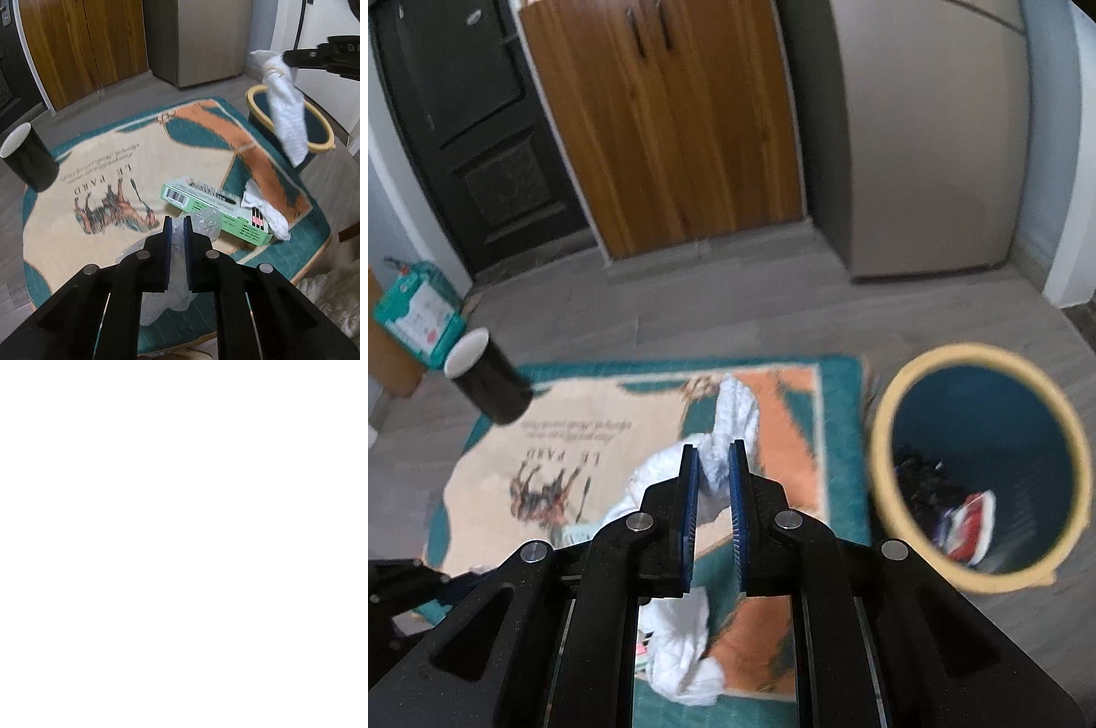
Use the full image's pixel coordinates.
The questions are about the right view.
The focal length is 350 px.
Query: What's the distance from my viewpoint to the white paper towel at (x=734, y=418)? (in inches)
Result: 5.5 inches
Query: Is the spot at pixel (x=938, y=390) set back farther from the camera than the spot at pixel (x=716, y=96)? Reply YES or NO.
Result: NO
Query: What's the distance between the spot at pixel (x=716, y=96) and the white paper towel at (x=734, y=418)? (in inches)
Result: 33.1 inches
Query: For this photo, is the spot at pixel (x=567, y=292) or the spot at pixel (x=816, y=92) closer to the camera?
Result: the spot at pixel (x=816, y=92)
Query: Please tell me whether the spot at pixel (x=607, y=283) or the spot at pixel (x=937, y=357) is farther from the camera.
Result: the spot at pixel (x=607, y=283)
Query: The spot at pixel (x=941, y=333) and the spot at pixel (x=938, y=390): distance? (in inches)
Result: 17.1 inches
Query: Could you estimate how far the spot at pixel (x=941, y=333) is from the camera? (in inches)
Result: 26.8 inches
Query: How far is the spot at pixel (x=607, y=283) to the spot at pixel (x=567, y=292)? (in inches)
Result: 6.4 inches
